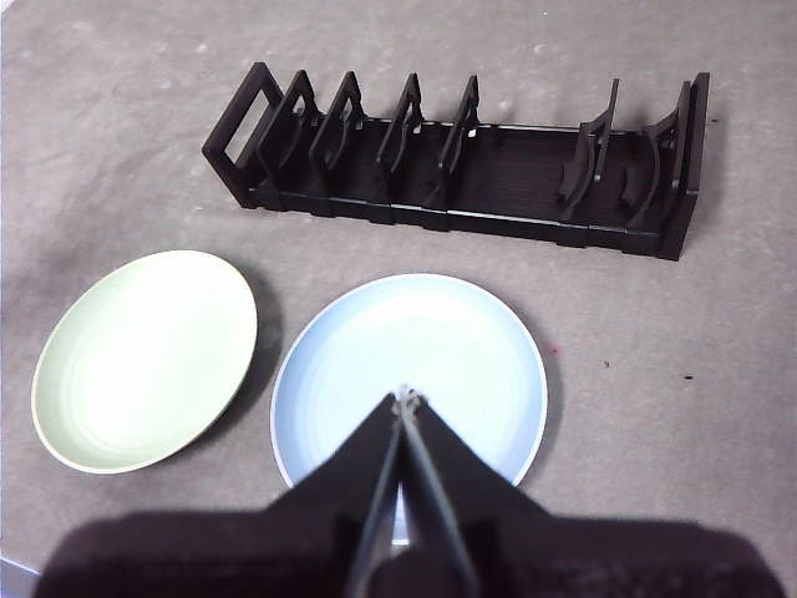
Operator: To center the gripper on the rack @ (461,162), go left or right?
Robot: Right.
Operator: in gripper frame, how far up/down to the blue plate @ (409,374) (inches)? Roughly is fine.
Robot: Down 6 in.
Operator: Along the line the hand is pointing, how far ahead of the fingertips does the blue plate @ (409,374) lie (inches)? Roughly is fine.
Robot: About 11 in.
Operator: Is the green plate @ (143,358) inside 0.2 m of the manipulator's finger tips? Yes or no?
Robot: No.
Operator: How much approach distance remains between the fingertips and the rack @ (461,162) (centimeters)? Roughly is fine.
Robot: About 43 cm.
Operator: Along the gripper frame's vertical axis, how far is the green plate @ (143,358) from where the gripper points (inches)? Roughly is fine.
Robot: Down 6 in.
